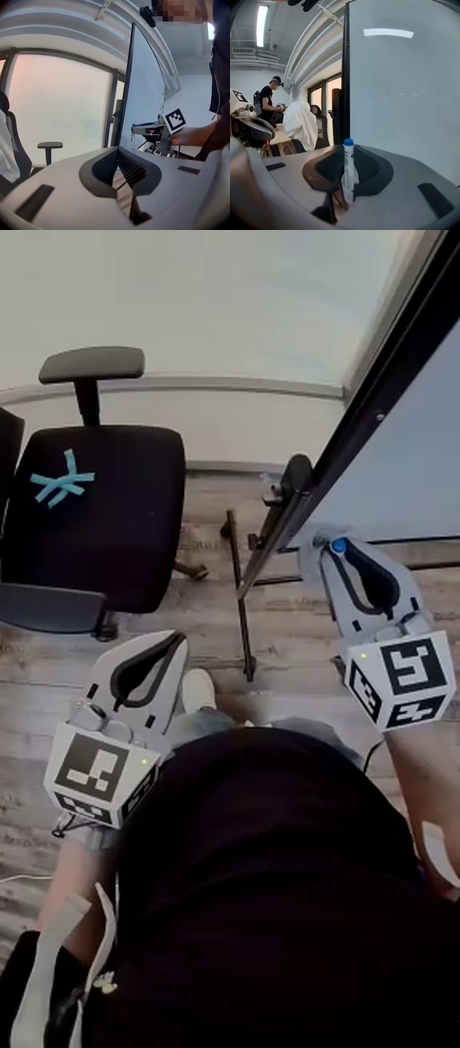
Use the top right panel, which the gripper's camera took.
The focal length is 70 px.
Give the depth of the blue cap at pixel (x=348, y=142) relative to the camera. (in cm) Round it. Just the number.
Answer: 10
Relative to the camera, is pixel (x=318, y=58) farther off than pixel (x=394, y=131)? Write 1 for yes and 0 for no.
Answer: 1
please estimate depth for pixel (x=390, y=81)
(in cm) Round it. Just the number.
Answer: 9
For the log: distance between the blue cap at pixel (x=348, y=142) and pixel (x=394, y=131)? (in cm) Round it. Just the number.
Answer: 8
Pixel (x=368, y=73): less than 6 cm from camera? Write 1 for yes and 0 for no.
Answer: 0
